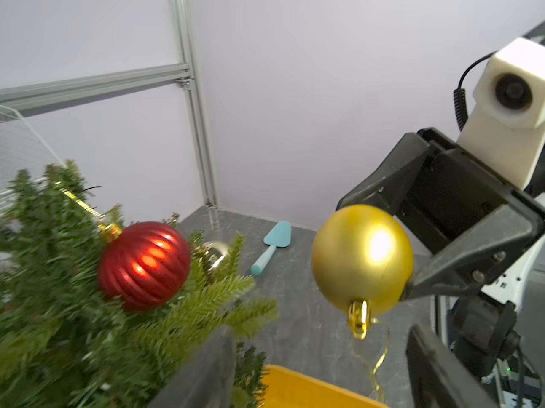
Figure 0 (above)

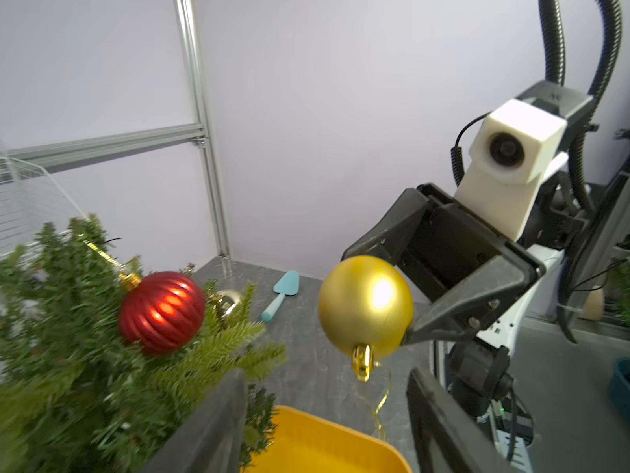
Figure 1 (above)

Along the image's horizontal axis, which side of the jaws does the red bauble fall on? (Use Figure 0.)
left
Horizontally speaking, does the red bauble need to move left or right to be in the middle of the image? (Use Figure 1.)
right
